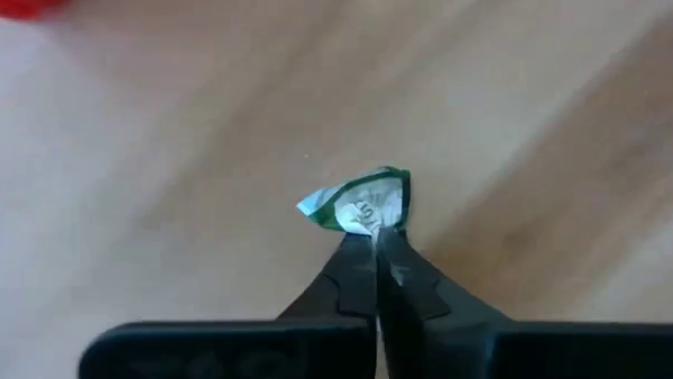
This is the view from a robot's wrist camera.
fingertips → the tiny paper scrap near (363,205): 0.014 m
